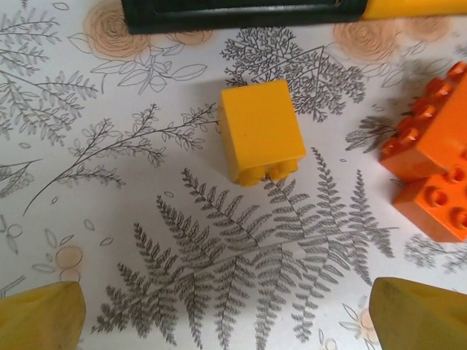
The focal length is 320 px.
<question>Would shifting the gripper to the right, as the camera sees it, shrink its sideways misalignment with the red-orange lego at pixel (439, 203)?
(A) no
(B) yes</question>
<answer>B</answer>
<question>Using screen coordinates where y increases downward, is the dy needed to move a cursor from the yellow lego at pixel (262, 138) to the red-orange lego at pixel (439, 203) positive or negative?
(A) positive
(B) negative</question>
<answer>A</answer>
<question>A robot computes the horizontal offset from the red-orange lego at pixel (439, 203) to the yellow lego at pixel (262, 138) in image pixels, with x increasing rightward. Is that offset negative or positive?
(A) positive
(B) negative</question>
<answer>B</answer>
